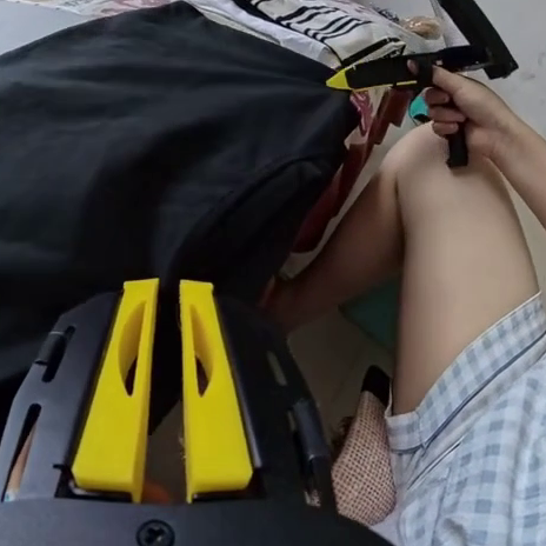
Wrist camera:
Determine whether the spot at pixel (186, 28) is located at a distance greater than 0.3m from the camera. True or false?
True.
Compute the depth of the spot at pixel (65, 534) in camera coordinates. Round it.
Approx. 0.04m.
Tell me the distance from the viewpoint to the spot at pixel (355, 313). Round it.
Approx. 0.85m.
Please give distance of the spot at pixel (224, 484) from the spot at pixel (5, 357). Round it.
Approx. 0.16m.
